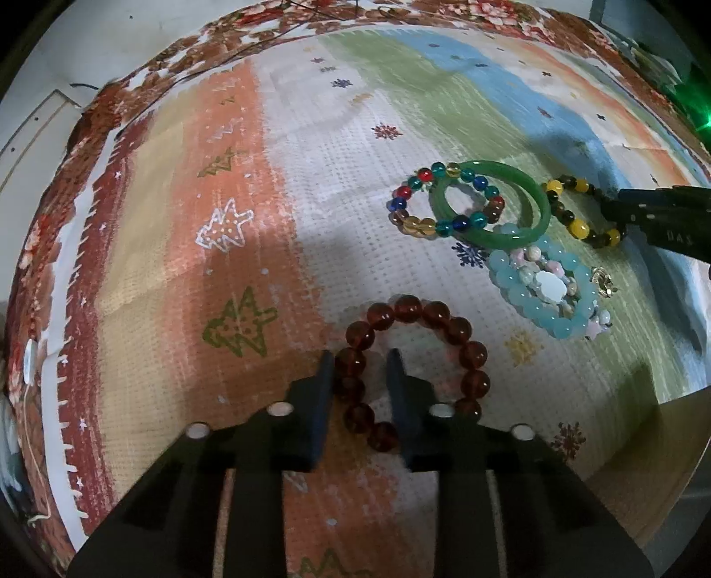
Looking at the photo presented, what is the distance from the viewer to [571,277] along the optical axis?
12.9 cm

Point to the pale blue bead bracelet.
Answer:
[545,289]

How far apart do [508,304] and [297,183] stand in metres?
0.15

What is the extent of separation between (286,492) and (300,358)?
6.5 cm

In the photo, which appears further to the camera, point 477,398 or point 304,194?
point 304,194

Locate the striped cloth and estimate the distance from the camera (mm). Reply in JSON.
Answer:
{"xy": [276, 187], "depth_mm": 167}

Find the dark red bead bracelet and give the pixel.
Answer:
[413, 369]

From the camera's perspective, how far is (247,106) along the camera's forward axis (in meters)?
0.23

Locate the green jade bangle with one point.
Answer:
(491,202)

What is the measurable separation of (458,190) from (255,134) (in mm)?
174

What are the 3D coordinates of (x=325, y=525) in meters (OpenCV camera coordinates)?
(-0.015, 0.101, 0.087)

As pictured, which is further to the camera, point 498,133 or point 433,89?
point 433,89

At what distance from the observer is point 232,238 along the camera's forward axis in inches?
6.05

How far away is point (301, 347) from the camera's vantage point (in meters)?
0.12

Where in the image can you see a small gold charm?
[602,282]

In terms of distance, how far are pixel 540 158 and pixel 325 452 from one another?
0.835ft

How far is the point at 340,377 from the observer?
0.378 ft

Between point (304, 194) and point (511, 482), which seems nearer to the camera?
point (511, 482)

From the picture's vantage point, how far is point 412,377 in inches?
3.74

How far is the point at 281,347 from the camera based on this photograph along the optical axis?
0.12 metres

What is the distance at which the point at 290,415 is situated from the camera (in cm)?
7.4

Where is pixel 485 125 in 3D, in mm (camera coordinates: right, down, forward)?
(111, -149, 189)
